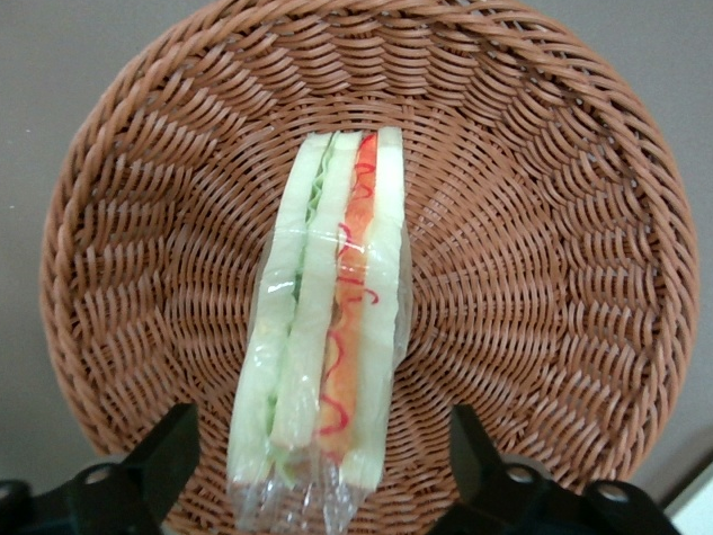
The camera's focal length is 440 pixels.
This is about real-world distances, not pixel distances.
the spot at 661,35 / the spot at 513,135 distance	9.3cm
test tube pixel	no test tube visible
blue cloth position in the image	not in view
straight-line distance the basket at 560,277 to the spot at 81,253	23.6cm
